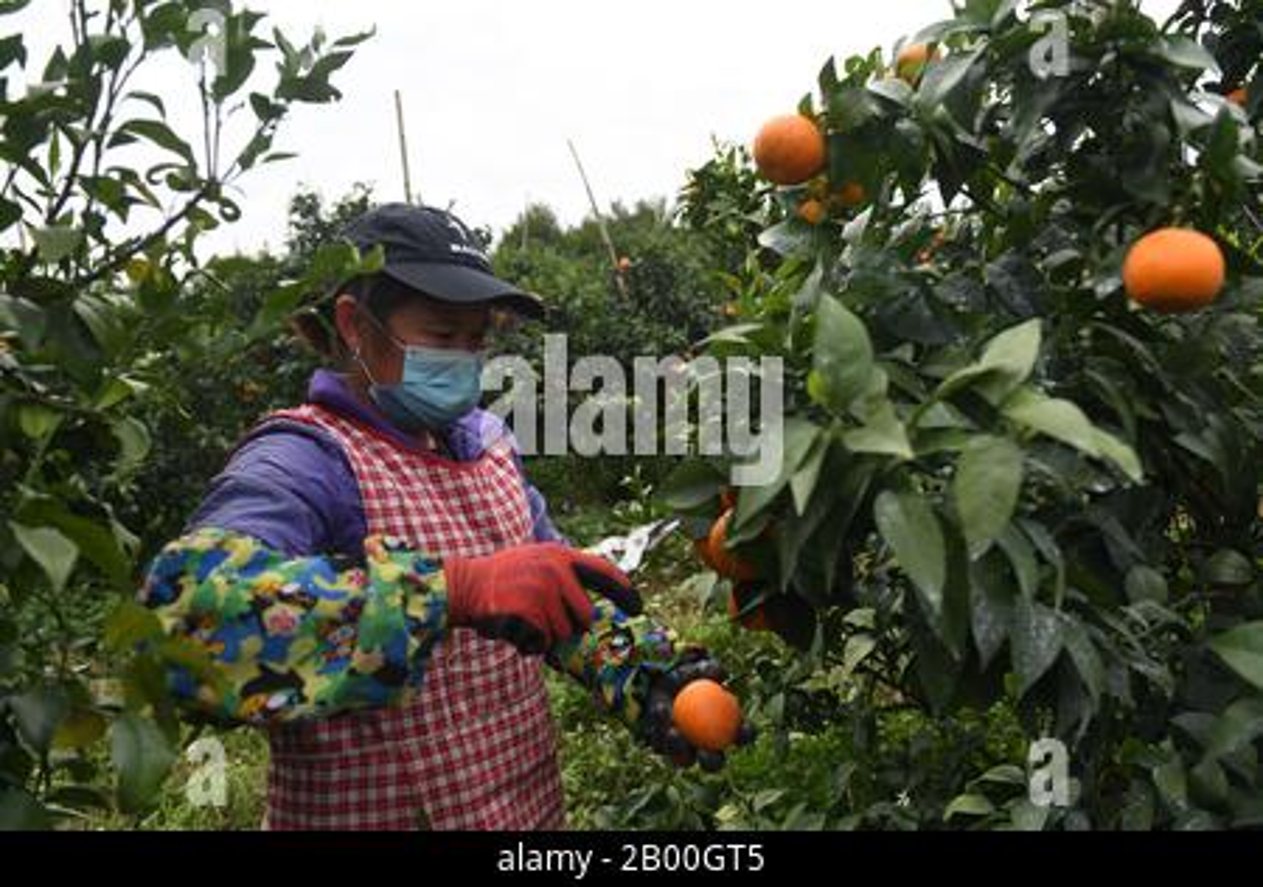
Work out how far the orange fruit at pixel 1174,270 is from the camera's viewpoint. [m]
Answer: 1.556 m
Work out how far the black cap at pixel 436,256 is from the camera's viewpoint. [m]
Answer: 1.975 m
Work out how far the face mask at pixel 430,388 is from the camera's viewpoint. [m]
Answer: 1.995 m
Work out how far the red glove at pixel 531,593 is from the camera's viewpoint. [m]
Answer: 1.687 m
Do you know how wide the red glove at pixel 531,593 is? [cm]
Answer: 10.0 cm
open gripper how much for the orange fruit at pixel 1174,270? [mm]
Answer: 73 mm
